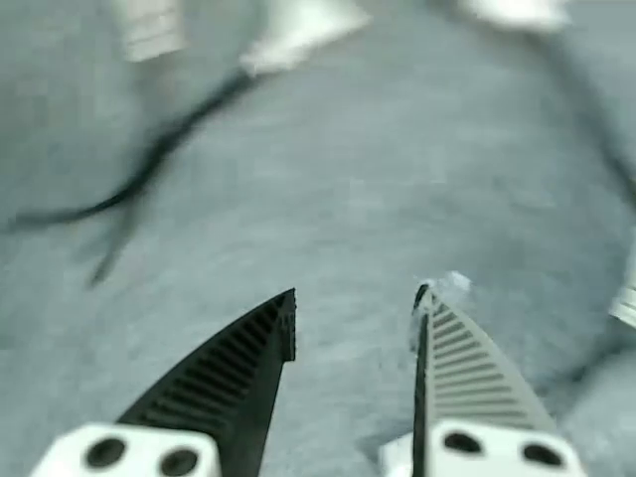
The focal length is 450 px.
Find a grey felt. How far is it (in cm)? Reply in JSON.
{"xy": [420, 153], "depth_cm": 19.2}
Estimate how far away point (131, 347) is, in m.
0.23
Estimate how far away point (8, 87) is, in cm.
19.2
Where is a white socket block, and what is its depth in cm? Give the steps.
Location: (151, 24)
Edges: (122, 31), (181, 19)
Span in the image = sqrt((181 - 122)^2 + (31 - 19)^2) = 60 px
True span ≈ 2.5 cm
Depth = focal length * true span / span in the image = 450 * 2.5 / 60 = 18.8 cm
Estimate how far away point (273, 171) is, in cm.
19.7
